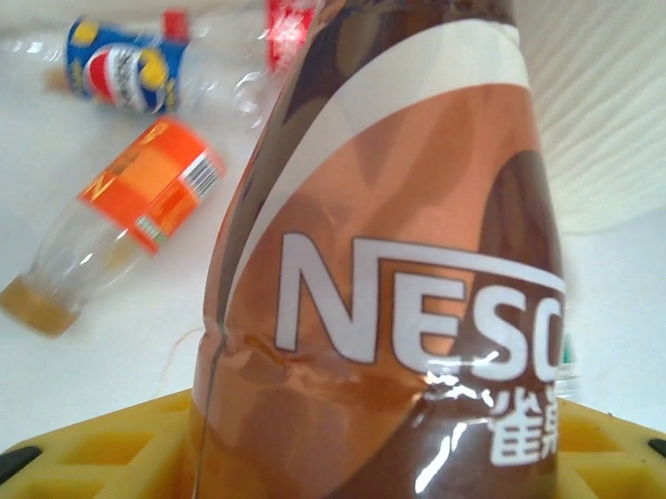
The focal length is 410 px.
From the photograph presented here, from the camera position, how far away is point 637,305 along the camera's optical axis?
35.3 cm

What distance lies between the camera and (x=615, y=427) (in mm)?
67

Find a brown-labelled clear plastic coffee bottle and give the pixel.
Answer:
[394,270]

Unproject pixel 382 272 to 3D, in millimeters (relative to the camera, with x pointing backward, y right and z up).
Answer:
(-50, 6, -3)

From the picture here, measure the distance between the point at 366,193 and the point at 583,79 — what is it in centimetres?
26.0

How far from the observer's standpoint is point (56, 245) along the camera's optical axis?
239mm

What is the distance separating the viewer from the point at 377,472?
4.4cm

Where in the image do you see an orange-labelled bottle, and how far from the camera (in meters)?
(146, 199), 0.247 meters

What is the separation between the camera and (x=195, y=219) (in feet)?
1.00

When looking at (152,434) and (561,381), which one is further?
(561,381)

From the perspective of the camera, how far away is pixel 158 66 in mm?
286

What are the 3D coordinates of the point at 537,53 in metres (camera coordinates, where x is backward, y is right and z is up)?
(-0.263, 0.132, 0.127)

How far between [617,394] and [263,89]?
36.4 centimetres

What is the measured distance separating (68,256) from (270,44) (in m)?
0.22

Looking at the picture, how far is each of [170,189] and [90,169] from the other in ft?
0.32

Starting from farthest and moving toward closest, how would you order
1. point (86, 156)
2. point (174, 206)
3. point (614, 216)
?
point (614, 216) > point (86, 156) > point (174, 206)

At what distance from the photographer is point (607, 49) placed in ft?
0.74

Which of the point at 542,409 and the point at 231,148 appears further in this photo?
the point at 231,148

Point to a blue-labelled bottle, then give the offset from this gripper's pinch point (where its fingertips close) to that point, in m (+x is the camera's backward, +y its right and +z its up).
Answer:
[121,70], offset (-0.191, -0.151, 0.160)

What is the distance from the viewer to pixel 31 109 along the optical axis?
0.32 metres
